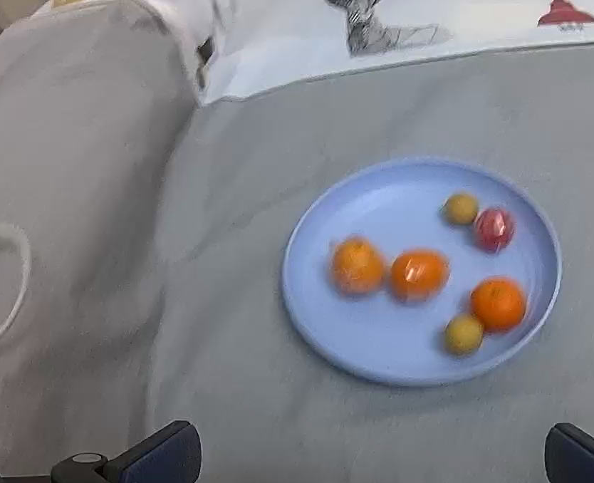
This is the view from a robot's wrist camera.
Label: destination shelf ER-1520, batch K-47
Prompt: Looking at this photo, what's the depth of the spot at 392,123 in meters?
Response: 0.498 m

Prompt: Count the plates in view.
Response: There is one plate.

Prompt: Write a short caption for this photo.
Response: Small fruits on a light blue plate

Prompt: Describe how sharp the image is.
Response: The image is somewhat soft and blurry, with little fine detail.

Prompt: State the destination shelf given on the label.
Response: ER-1520

